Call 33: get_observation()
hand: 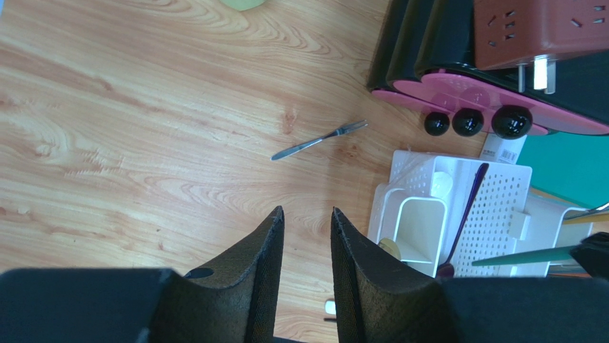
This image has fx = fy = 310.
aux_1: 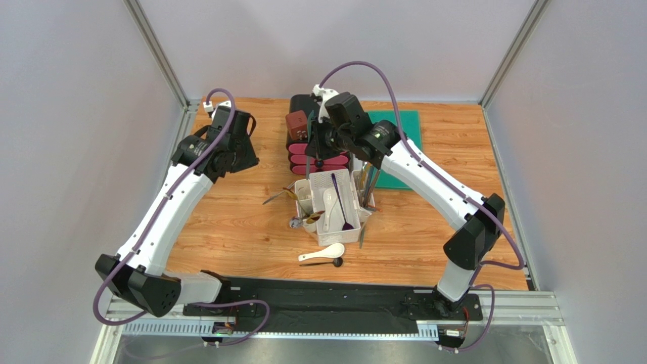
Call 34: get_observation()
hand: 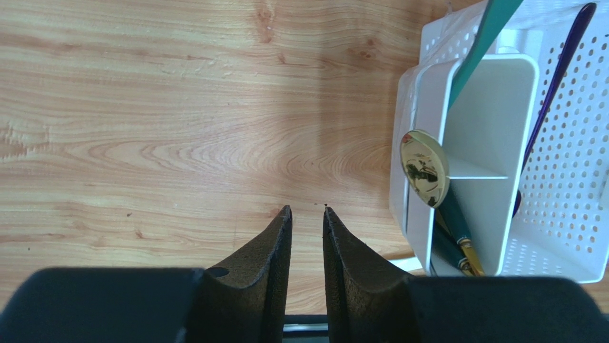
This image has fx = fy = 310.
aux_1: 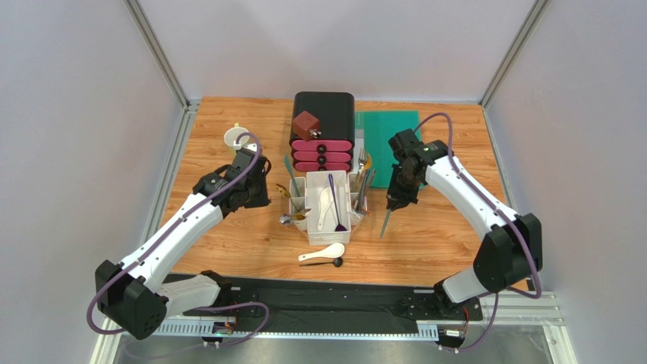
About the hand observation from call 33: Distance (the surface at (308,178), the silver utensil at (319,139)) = 5.2 centimeters.
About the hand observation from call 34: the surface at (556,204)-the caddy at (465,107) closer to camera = The caddy at (465,107).
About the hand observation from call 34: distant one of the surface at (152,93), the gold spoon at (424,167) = The surface at (152,93).
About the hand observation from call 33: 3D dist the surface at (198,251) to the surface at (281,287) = 12.0 centimeters.
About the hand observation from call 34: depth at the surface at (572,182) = 25.9 centimeters.
